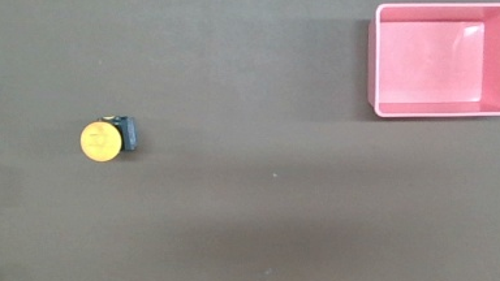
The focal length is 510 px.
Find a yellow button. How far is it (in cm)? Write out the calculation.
Location: (102, 142)
Opposite edges: (81, 141), (121, 141)
Size in the image = 121 - 81 = 40 px
Actual size: about 3.8 cm
Distance from the camera = focal length * actual size / size in the image = 510 * 3.8 / 40 = 48.5 cm
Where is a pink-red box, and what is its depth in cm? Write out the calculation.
Location: (443, 59)
Opposite edges: (445, 4), (445, 116)
Size in the image = 116 - 4 = 112 px
Actual size: about 11.7 cm
Distance from the camera = focal length * actual size / size in the image = 510 * 11.7 / 112 = 53.3 cm
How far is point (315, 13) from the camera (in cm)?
55.1
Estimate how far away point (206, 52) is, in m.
0.554
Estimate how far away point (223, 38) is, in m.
0.553
